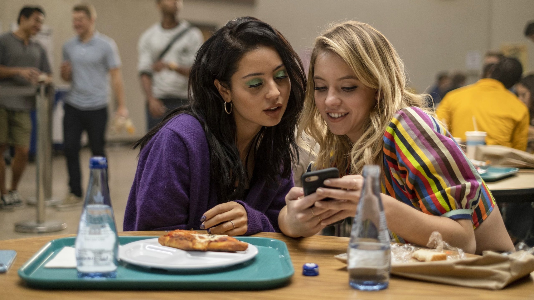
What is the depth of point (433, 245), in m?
1.24
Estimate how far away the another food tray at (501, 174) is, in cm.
240.2
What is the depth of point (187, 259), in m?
1.08
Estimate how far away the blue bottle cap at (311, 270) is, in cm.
106.0
